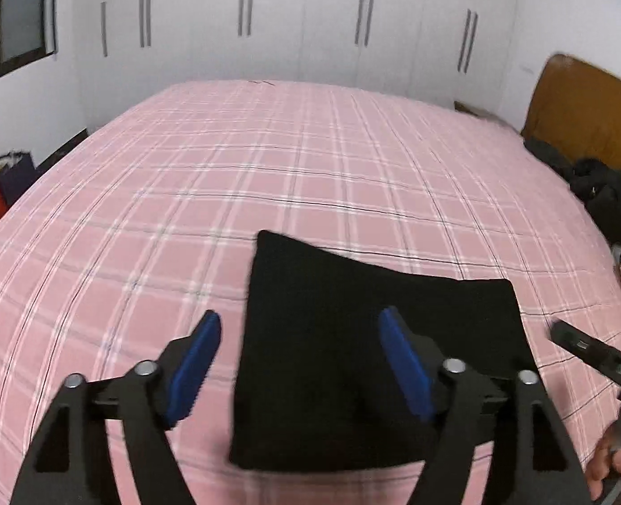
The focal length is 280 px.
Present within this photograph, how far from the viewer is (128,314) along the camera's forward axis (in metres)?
0.257

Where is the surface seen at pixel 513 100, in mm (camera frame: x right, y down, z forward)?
(1514, -1096, 1399)

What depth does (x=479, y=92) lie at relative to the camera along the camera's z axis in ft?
5.071

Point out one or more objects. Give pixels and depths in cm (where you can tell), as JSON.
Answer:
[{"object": "pants", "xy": [373, 350], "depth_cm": 26.5}, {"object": "bed", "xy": [167, 198], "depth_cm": 40.5}, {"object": "headboard", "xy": [592, 117]}]

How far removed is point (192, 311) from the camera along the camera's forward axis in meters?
0.277

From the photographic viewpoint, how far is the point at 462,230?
0.451m

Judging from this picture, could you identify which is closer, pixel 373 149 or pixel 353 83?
pixel 373 149

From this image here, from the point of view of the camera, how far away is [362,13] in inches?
49.95

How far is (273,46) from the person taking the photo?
1.481m

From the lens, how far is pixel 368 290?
32.0 cm

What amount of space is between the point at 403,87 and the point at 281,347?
1.989m

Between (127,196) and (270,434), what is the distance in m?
0.428

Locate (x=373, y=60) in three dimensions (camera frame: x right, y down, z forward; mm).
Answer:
(439, -1292, 1519)

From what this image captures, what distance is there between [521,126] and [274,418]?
2096 millimetres

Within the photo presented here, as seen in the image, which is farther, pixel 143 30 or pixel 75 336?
pixel 143 30

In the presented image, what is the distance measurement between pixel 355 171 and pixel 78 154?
692 millimetres

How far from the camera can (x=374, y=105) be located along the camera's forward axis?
95.3 centimetres

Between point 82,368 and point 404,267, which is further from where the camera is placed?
point 404,267
